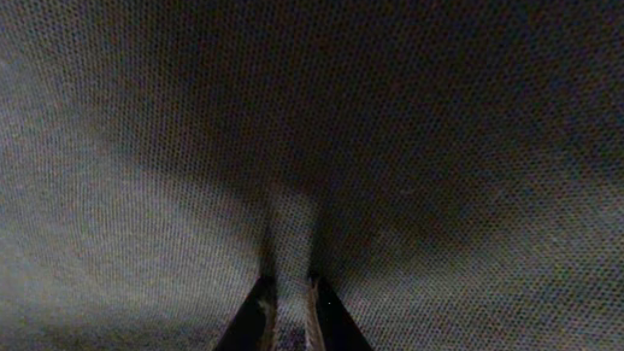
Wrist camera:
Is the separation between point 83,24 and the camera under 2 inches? No.
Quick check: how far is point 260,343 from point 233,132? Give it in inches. That's roughly 1.5 inches.
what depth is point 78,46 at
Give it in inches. Around 2.6 inches.
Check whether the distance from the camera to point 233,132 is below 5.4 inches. Yes.
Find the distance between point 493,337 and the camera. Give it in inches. Close to 3.6 inches.
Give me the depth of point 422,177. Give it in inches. 2.9 inches from the camera.
